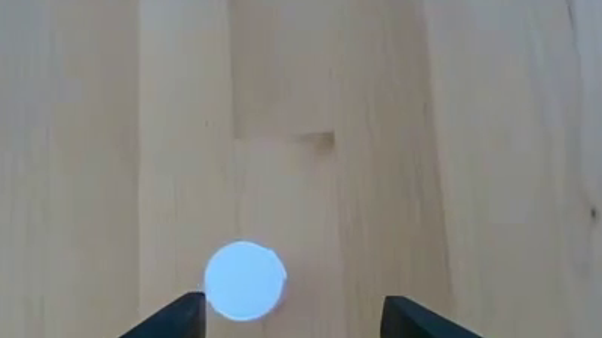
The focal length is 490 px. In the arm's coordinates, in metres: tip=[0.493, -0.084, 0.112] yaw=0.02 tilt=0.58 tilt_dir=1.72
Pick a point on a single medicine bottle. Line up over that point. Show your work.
Single medicine bottle: at (246, 281)
Where the gripper would land: (297, 332)
Error right in the image ≈ -0.017 m
Error up in the image ≈ 0.014 m
Image right, in the arm's axes = (cos(yaw), sin(yaw)) = (cos(0.02), sin(0.02)) = (1.000, 0.020)
Image up, in the arm's axes = (-sin(yaw), cos(yaw)) = (-0.020, 1.000)
Move = error right · image right + error up · image up = -0.017 · (1.000, 0.020) + 0.014 · (-0.020, 1.000) = (-0.017, 0.014) m
Goal = tip + move = (0.493, -0.084) + (-0.017, 0.014) = (0.476, -0.070) m
Distance to move = √((-0.017)² + 0.014²) = 0.022 m
Already lined up (within 0.02 m)? 0.022 ≥ 0.02, so no
